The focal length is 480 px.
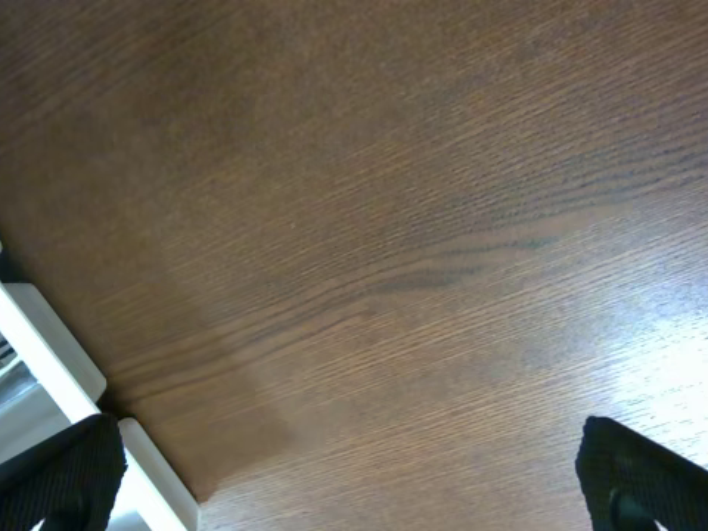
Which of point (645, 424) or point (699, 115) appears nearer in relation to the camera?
point (699, 115)

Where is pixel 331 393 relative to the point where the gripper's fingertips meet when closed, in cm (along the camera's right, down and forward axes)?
(-1.2, 4.0, 18.5)

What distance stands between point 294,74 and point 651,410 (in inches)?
10.24

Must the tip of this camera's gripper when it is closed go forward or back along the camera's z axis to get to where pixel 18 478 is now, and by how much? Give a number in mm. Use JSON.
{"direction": "back", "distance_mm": 28}

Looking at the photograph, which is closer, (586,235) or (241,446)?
(586,235)

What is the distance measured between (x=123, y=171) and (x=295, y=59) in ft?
0.38

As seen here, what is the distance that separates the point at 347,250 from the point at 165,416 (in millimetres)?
159

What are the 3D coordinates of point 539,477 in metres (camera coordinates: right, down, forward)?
(0.107, 0.122, 0.278)

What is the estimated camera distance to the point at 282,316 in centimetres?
27.2

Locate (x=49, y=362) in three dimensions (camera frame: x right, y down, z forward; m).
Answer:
(-0.157, 0.050, 0.243)

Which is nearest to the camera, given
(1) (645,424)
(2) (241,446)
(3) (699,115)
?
(3) (699,115)

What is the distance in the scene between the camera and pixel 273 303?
0.27 m

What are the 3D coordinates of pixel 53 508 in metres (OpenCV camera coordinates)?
(-0.047, 0.038, 0.074)

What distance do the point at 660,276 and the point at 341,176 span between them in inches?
6.68

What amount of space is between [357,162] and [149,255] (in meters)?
0.13

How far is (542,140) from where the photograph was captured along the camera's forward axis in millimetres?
234

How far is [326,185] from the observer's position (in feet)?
0.83

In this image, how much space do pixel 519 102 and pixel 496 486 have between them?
21.5 cm

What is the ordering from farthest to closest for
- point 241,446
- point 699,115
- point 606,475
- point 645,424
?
1. point 241,446
2. point 645,424
3. point 699,115
4. point 606,475

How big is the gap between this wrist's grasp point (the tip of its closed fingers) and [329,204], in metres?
0.17

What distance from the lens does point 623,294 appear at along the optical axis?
0.25 metres

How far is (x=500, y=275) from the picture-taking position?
0.25 m

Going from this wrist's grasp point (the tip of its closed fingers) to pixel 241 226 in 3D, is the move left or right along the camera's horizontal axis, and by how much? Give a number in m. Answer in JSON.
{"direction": "left", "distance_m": 0.060}

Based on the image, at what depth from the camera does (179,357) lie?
0.942 feet

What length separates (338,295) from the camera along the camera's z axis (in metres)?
0.27

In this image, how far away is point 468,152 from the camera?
0.24 m

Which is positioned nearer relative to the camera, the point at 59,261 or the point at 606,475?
the point at 606,475
